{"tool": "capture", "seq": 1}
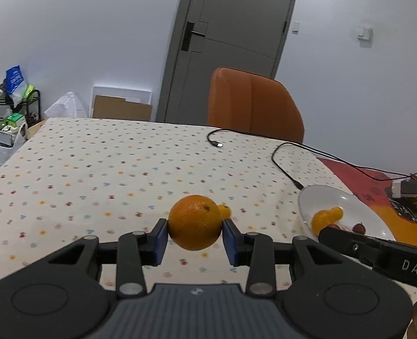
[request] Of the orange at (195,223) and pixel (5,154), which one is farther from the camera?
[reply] pixel (5,154)
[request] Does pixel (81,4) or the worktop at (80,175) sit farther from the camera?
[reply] pixel (81,4)
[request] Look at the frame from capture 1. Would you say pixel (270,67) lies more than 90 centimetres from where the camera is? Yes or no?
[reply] yes
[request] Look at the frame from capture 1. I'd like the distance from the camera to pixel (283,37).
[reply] about 151.0 centimetres
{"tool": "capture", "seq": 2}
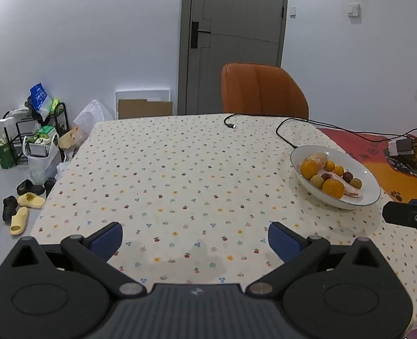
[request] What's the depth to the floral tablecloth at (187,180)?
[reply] about 38.3 centimetres
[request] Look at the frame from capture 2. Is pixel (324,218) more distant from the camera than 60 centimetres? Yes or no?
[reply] no
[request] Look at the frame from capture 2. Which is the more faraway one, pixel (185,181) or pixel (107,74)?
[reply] pixel (107,74)
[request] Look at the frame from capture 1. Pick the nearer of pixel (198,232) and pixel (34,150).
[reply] pixel (198,232)
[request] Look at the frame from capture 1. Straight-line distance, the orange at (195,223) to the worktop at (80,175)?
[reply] about 22.3 centimetres
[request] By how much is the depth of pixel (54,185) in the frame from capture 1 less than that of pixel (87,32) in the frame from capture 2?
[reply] 105.7 centimetres
